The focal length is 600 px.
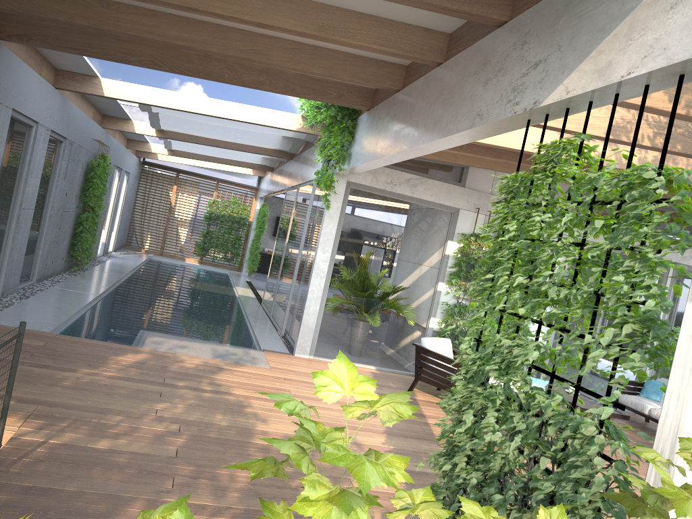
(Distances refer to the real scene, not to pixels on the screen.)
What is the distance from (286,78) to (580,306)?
525 cm

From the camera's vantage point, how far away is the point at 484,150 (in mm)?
7674

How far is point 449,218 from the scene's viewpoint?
916 centimetres

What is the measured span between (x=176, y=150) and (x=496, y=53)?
1471 centimetres

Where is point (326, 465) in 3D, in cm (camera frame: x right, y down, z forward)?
(-16, 162, 472)

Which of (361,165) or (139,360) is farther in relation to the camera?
(361,165)

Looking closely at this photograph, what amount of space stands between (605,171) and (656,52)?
53 centimetres

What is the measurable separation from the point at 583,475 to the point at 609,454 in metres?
5.16

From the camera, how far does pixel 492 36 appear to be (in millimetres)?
4169

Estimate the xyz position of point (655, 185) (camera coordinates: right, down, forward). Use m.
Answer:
(1.24, -0.30, 2.41)

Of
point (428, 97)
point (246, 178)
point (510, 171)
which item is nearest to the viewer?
point (428, 97)

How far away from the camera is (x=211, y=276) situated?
18.3 m

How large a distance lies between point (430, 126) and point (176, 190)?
17.5m

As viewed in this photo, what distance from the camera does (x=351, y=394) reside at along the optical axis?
4.17 ft

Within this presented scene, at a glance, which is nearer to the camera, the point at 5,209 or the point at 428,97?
the point at 428,97

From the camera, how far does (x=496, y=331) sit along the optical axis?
11.5ft

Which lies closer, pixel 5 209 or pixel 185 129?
pixel 5 209

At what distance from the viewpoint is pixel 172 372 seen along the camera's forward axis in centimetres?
640

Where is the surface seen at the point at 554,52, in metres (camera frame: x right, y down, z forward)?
(1.15, -1.14, 3.30)

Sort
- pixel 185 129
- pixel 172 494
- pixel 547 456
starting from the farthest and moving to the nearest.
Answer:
pixel 185 129 → pixel 172 494 → pixel 547 456

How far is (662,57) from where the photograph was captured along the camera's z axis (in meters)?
2.45

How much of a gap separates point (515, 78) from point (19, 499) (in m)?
3.74

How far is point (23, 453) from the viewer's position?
3784 mm
